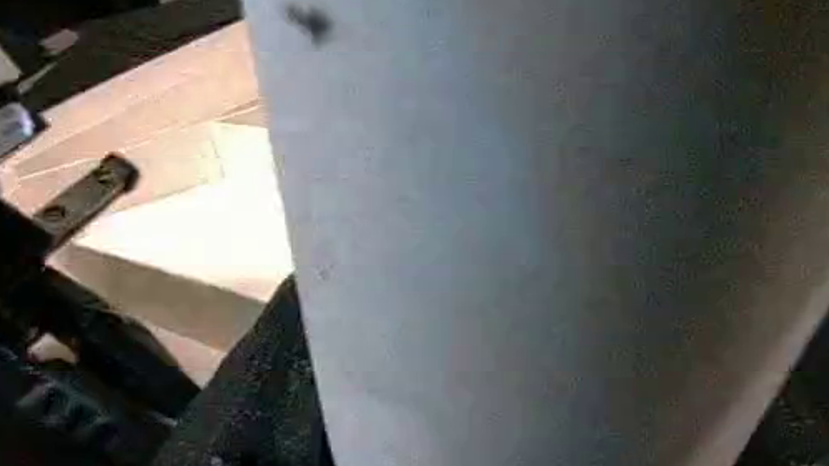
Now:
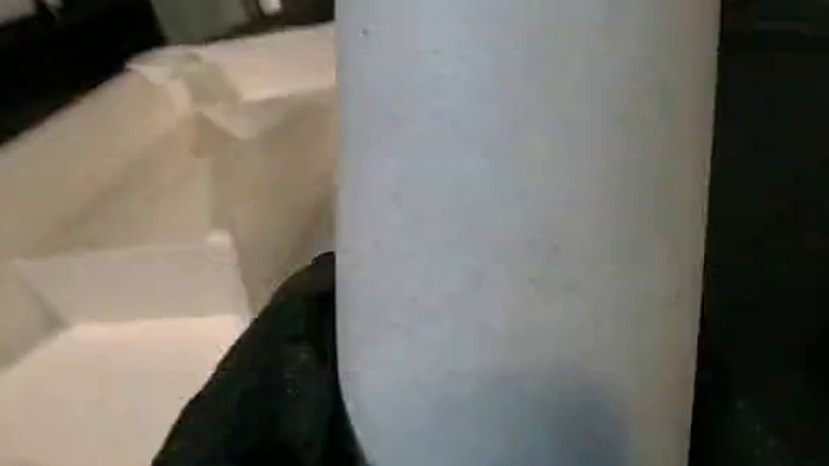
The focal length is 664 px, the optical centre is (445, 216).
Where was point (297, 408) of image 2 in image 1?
on the gripper
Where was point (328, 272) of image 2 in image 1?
on the gripper
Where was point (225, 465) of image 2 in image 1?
on the gripper
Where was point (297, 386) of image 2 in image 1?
on the gripper
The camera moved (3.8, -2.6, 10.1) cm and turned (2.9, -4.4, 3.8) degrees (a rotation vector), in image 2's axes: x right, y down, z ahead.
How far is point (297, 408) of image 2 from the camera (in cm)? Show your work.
Match in image 1: it moves with the camera, so can't triangulate
Estimated depth ≈ 7.2 cm
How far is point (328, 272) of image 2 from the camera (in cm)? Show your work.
Match in image 1: it moves with the camera, so can't triangulate
Estimated depth ≈ 9.2 cm
